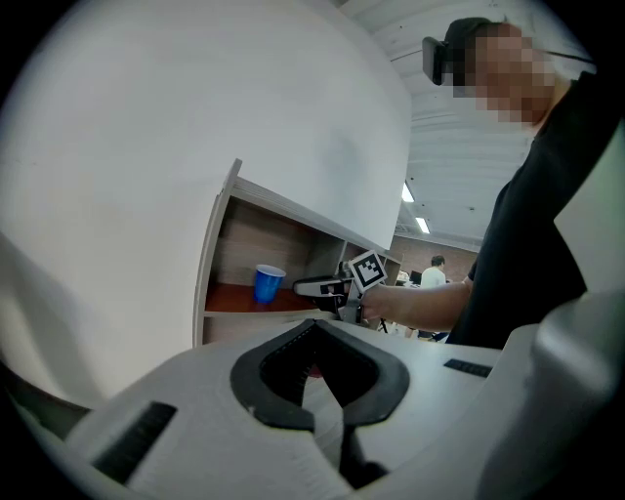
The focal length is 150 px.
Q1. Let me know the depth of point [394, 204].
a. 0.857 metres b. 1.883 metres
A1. a

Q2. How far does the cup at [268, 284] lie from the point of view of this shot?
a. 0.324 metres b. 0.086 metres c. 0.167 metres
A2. a

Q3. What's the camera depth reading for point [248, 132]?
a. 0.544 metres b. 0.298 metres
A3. b

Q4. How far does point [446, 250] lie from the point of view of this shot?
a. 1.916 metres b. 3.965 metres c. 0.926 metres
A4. b

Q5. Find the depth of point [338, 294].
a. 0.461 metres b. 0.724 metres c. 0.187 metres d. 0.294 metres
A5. d

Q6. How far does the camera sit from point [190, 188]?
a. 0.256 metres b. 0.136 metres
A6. a

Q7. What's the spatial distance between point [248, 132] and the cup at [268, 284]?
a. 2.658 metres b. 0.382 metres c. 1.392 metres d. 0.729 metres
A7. b

